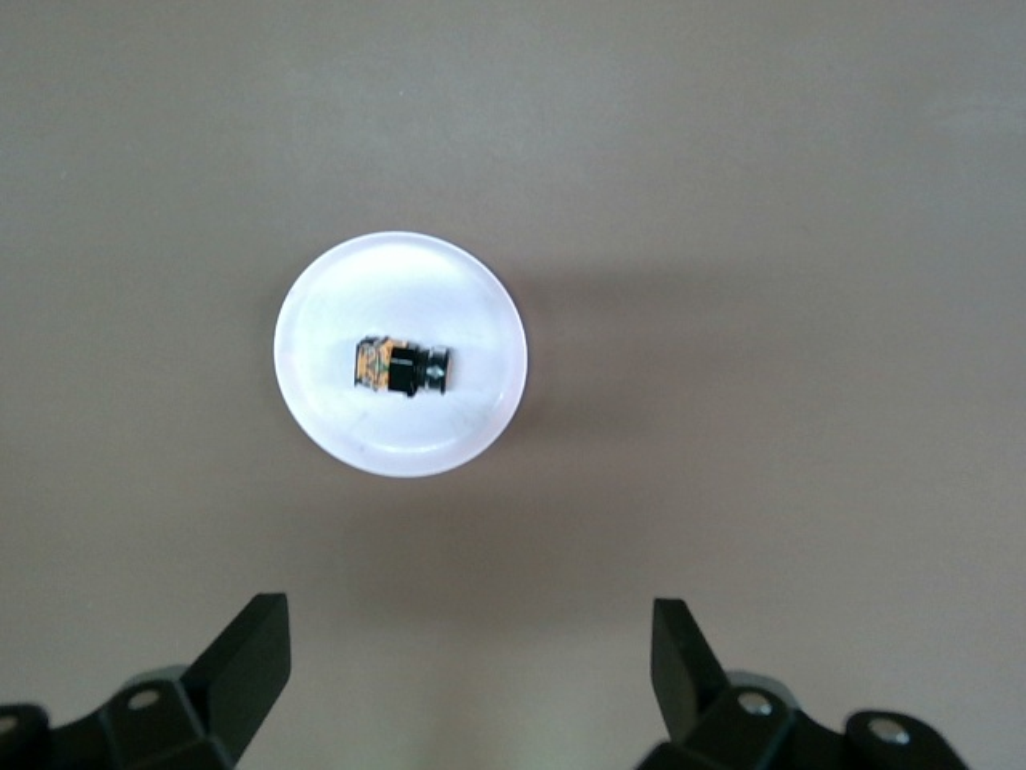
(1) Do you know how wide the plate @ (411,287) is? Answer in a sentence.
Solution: The real-world width of the plate @ (411,287) is close to 18.4 cm.
